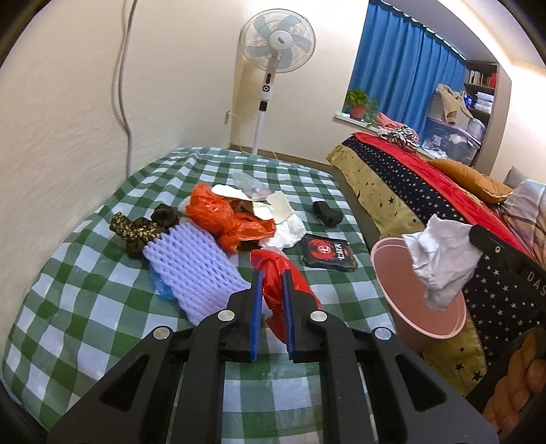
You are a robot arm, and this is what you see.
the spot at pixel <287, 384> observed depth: 147 mm
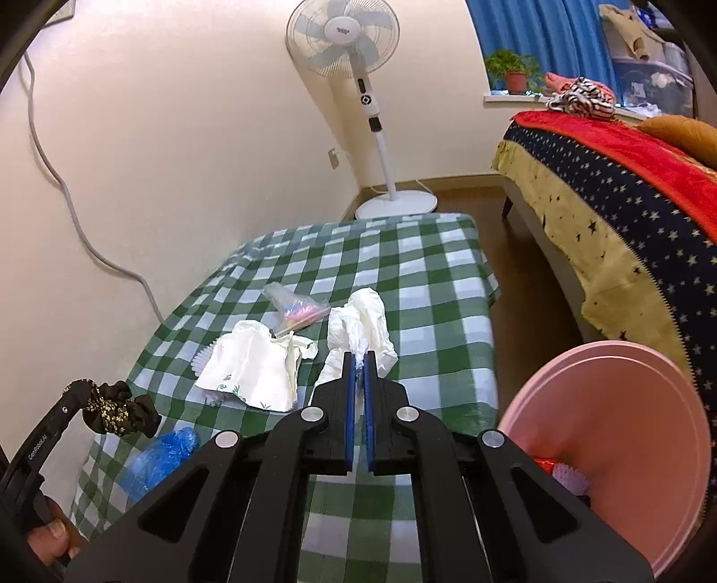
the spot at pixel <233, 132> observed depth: 545 mm
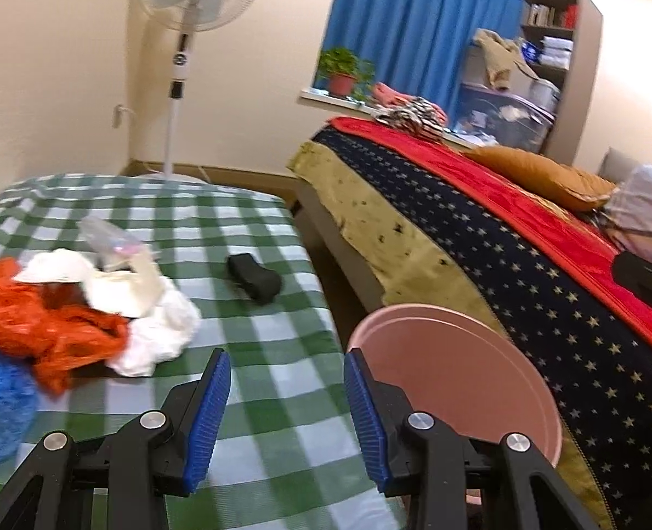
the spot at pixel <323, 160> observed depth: 1012 mm
